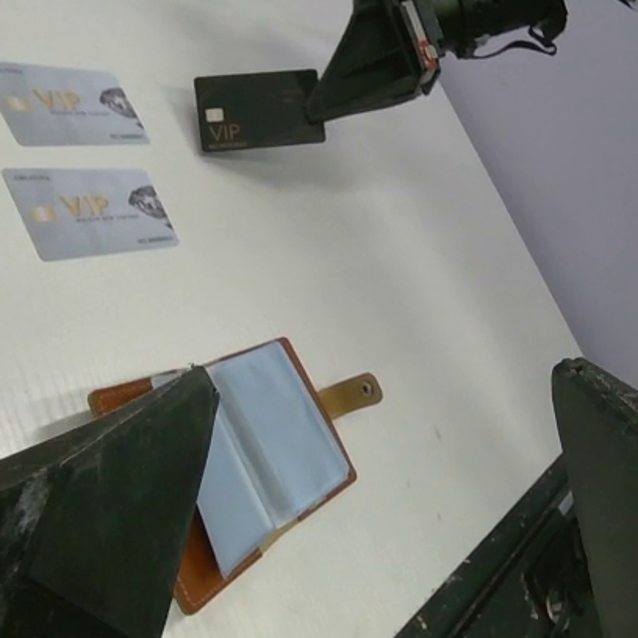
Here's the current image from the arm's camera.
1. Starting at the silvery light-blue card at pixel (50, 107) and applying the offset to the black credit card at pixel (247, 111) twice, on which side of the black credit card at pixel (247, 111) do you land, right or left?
Right.
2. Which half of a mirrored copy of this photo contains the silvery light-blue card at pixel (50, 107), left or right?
Right.
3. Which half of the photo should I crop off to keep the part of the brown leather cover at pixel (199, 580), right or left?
Right.
